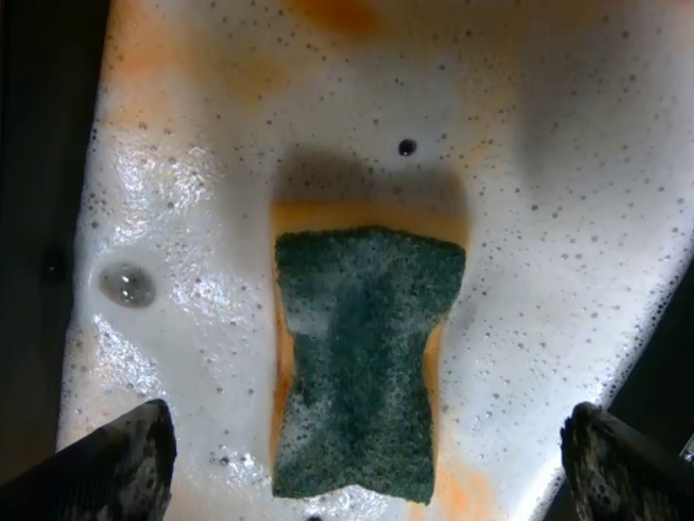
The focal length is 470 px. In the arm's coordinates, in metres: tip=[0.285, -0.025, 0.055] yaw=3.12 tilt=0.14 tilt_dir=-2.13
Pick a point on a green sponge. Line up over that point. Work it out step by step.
Green sponge: at (366, 361)
Spot straight below the gripper: (356, 338)
Gap right in the picture ≈ 0.003 m
Gap up in the picture ≈ -0.007 m
Picture right, in the arm's axes = (cos(yaw), sin(yaw)) = (cos(3.12), sin(3.12)) = (-1.000, 0.022)
Picture up, in the arm's axes = (-sin(yaw), cos(yaw)) = (-0.022, -1.000)
Move = gap right × picture right + gap up × picture up = 0.003 × (-1.000, 0.022) + (-0.007) × (-0.022, -1.000) = (-0.003, 0.007) m
Target = tip + move = (0.285, -0.025) + (-0.003, 0.007) = (0.282, -0.018) m
Distance to move = √((-0.003)² + 0.007²) = 0.008 m
Already lined up (within 0.02 m)? 0.008 < 0.02, so yes
